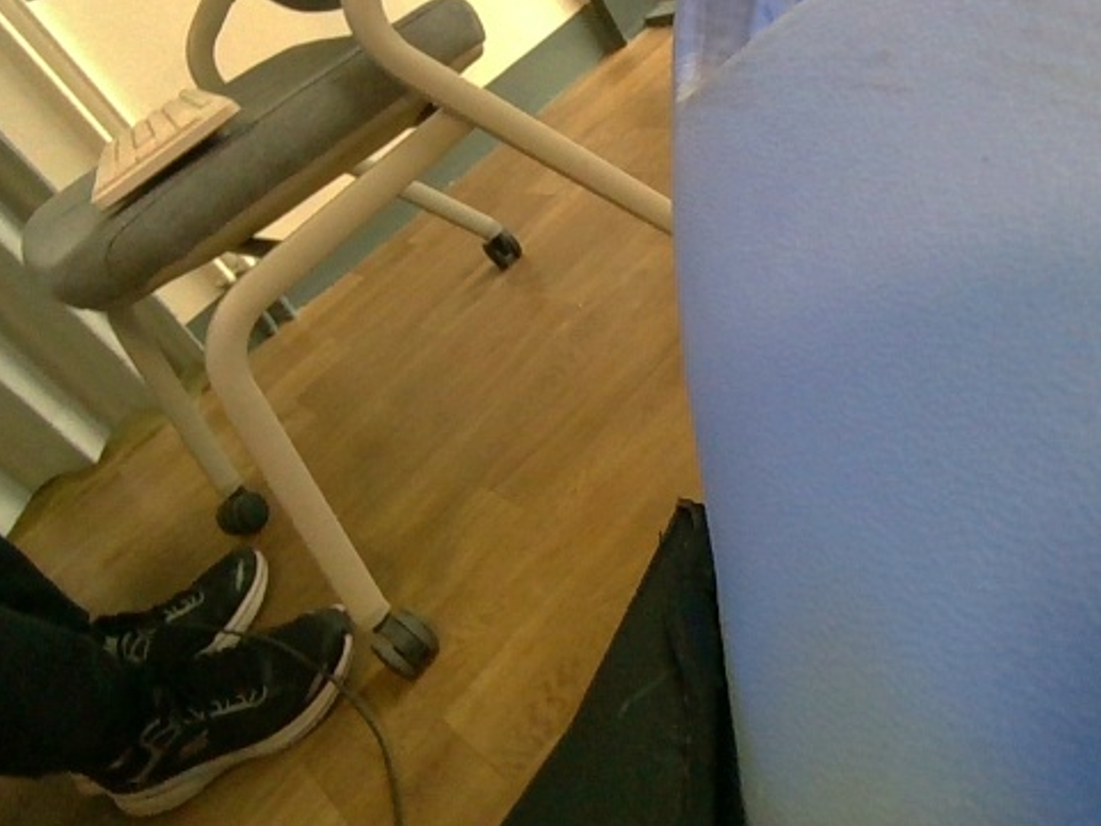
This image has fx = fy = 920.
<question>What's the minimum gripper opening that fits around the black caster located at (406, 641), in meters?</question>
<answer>0.054 meters</answer>
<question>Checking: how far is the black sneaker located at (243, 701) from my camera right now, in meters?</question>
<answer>0.800 meters</answer>
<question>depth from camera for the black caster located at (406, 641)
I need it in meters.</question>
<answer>0.780 meters</answer>
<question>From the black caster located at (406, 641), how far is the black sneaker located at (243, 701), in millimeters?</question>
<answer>162 millimeters</answer>
